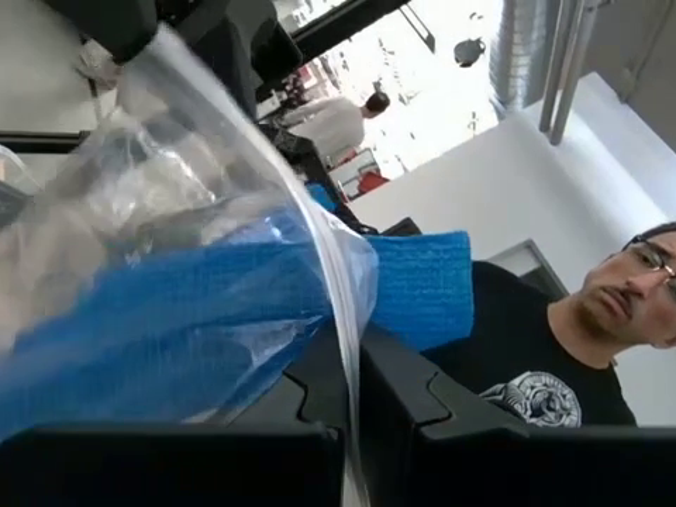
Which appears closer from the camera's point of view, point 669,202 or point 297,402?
point 297,402

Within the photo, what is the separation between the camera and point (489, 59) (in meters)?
3.694

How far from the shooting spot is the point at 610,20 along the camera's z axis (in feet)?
10.195

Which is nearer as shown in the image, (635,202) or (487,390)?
(487,390)

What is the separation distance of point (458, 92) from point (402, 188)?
98.7 cm

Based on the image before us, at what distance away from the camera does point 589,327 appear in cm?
72.5

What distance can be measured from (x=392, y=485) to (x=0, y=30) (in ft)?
10.122

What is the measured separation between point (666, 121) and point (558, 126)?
62.3cm

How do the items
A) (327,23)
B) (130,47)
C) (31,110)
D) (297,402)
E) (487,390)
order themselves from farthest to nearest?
1. (31,110)
2. (487,390)
3. (327,23)
4. (130,47)
5. (297,402)

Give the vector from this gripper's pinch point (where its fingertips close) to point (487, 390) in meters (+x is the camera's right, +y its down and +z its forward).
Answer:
(0.210, 0.176, 0.554)

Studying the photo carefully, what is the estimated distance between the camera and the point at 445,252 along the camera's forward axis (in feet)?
0.374

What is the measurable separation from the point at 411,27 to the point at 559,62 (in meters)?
1.326

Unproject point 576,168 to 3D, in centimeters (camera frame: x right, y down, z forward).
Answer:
(163.8, -58.7, 324.9)

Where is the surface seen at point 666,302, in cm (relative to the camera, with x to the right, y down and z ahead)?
(47.6, 7.1, 69.0)

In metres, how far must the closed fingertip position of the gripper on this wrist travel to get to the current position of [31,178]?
0.596

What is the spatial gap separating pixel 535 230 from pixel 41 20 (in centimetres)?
348.6

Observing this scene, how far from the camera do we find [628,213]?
306.5 centimetres

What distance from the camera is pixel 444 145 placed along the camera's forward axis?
3.751 m

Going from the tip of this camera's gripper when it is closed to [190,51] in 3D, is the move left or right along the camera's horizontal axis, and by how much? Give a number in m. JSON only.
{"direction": "left", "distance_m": 0.058}

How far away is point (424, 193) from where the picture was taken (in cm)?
346.9

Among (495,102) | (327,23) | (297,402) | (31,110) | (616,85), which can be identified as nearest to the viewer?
(297,402)

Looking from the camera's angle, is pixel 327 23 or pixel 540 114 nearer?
pixel 327 23

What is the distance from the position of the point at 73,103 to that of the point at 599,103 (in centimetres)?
352.3

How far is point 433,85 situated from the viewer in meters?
3.859

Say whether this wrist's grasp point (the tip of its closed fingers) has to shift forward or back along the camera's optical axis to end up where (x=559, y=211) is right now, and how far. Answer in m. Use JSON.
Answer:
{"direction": "forward", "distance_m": 3.068}

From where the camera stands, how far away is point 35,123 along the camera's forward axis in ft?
7.147

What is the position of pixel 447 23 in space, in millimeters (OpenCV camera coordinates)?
(886, -1887, 3801)
